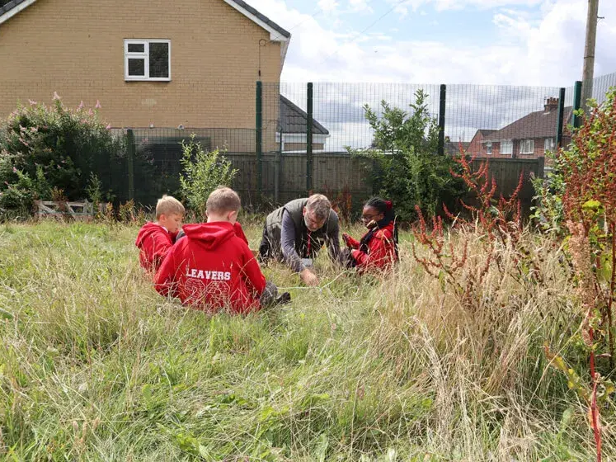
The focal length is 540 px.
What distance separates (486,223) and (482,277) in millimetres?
461

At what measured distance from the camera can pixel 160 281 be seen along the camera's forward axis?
359 cm

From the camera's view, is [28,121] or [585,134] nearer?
[585,134]

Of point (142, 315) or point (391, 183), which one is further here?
point (391, 183)

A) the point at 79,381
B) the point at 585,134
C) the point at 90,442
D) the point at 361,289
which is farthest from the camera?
the point at 361,289

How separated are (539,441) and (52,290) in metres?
2.86

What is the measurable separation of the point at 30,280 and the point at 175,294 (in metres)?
1.12

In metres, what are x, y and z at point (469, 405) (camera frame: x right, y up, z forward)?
(0.77, -0.83, 2.57)

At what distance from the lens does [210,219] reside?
376cm

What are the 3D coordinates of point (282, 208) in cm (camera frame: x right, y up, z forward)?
(-26, 23, 553)

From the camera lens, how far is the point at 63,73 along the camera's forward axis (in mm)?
15302

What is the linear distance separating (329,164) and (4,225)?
559cm

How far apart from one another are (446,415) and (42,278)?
2773 millimetres

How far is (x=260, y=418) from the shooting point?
2344mm

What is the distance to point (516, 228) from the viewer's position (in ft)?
10.8

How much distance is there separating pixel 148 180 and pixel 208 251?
7398 mm

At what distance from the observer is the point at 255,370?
9.33 ft

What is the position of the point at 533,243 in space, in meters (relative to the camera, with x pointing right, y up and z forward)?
(1.39, -0.08, 3.33)

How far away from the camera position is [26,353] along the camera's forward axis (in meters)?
2.70

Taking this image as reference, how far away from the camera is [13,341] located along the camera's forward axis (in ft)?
8.85

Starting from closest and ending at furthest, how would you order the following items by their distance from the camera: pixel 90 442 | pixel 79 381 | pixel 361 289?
pixel 90 442 → pixel 79 381 → pixel 361 289

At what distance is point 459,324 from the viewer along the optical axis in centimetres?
289

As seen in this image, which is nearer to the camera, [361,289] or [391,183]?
[361,289]
